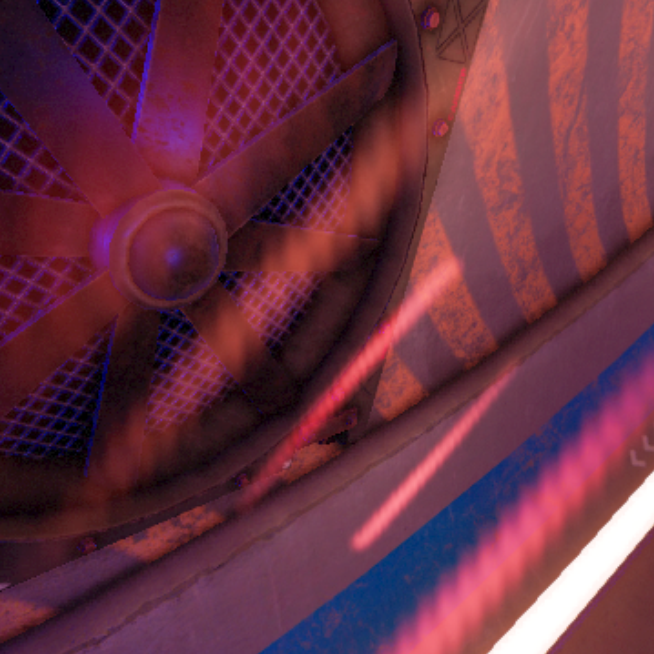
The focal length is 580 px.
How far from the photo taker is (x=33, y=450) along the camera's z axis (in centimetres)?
520

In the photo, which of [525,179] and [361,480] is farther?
[525,179]

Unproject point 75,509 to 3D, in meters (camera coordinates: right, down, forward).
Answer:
(-2.22, 1.66, 5.31)

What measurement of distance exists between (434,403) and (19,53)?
7211 millimetres

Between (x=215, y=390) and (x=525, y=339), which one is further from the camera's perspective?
(x=525, y=339)

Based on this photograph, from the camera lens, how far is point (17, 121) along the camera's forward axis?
4000mm

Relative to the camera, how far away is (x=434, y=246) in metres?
8.38

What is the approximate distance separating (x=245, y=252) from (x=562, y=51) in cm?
577

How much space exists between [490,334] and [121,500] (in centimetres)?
685

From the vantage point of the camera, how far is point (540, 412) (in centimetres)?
1066

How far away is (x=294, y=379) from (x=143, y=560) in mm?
2789

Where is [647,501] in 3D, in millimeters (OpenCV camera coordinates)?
(6925, 3758, 11415)

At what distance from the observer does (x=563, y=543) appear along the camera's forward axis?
10.1 m

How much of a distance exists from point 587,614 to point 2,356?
32.4 feet

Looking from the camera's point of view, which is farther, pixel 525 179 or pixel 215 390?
pixel 525 179

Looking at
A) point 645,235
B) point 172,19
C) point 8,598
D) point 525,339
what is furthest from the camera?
point 645,235

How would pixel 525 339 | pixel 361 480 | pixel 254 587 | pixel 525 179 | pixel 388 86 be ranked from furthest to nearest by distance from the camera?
pixel 525 339
pixel 525 179
pixel 361 480
pixel 254 587
pixel 388 86

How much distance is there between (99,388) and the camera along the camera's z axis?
5.26 metres

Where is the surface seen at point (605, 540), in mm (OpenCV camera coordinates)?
(5705, 4351, 10804)

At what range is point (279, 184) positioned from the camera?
495 cm

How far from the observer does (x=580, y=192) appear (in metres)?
10.4

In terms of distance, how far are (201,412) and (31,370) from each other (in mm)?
2179

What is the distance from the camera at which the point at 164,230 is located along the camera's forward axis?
13.9ft
